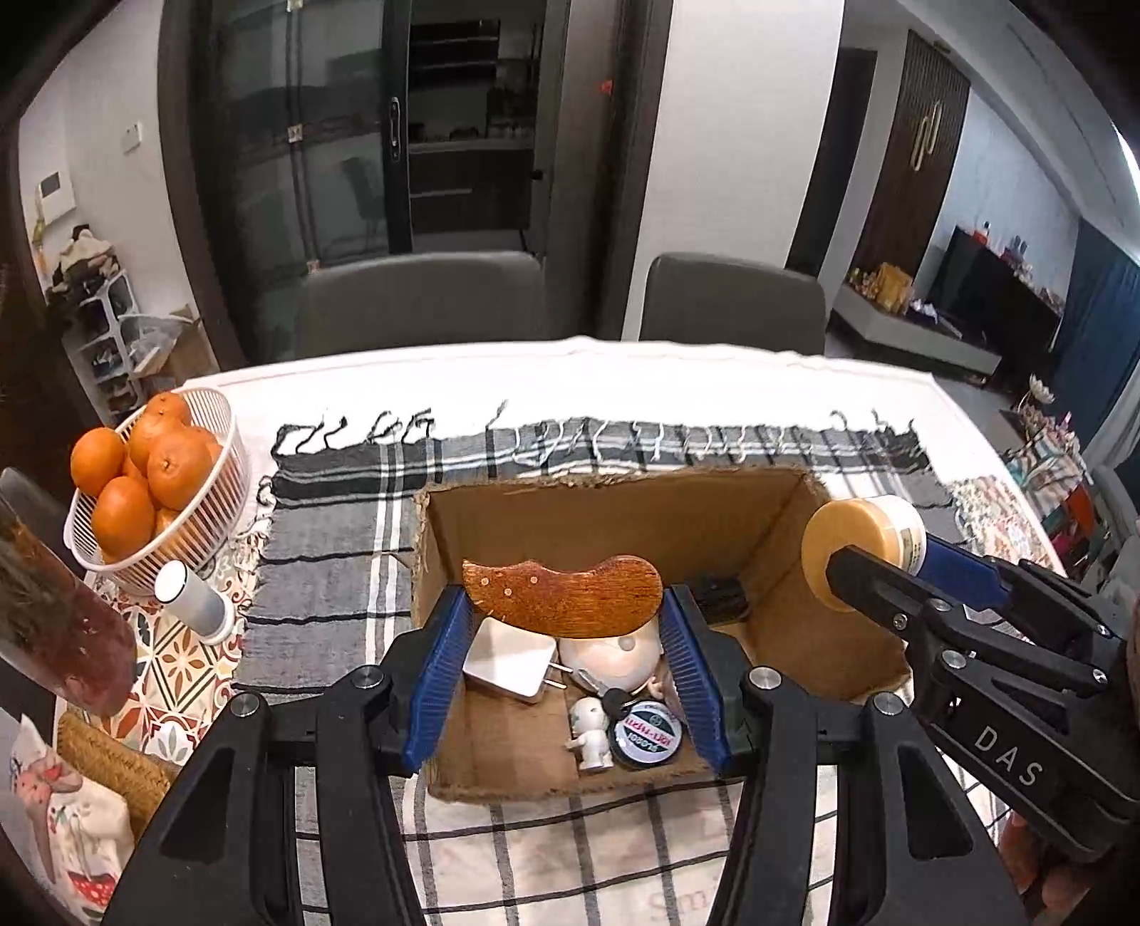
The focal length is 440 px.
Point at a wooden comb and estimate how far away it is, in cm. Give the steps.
Position in the image: (607, 599)
Endpoints: (473, 601), (662, 595)
Size in pixels = sqrt((662 - 473)^2 + (601 - 595)^2) = 189 px
True size ≈ 5.1 cm
Depth = focal length * true size / size in pixels = 440 * 5.1 / 189 = 11.9 cm
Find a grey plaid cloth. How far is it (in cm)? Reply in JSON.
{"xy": [623, 856], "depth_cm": 21.0}
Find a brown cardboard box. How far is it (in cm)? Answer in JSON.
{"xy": [718, 522], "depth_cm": 27.0}
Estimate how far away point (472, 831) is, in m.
0.215
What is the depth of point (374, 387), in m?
0.493
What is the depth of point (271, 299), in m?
1.259
